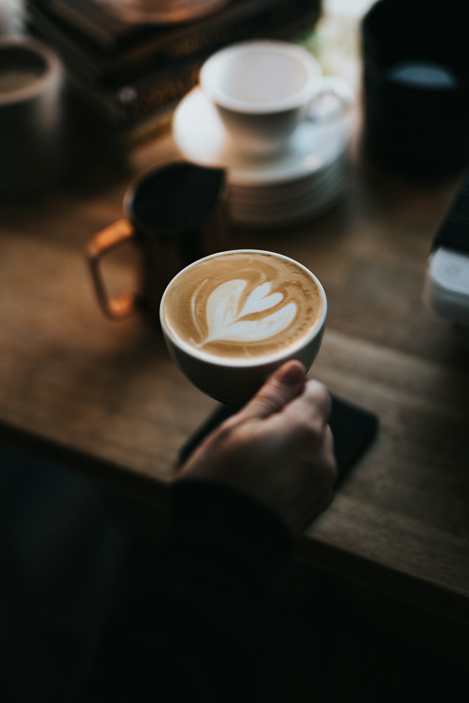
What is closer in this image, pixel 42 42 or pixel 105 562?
pixel 42 42

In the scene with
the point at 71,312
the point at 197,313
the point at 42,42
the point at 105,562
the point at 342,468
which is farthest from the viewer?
the point at 105,562

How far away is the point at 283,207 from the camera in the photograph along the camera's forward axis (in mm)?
696

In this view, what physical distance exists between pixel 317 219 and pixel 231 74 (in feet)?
0.60

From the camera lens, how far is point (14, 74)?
0.77m

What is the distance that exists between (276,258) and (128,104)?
0.43m

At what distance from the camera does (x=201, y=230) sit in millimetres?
532

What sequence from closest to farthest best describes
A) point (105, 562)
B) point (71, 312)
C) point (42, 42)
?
point (71, 312) < point (42, 42) < point (105, 562)

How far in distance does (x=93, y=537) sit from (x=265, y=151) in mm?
661

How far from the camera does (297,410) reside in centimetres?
41

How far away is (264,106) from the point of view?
0.65 metres

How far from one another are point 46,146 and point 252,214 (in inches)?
10.1

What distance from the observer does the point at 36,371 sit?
634mm

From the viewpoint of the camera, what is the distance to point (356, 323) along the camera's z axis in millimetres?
631

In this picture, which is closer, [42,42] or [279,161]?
[279,161]

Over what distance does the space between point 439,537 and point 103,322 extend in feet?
1.22

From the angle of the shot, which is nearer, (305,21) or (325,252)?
(325,252)

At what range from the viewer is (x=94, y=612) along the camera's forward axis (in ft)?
3.18

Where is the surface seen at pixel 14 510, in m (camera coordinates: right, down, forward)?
(-0.33, 0.24, 0.99)

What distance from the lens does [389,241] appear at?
70 centimetres

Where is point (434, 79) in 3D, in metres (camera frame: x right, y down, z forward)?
(0.23, -0.31, 0.77)

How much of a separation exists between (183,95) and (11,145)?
208 millimetres

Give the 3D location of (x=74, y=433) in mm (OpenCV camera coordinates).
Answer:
(-139, 72, 585)
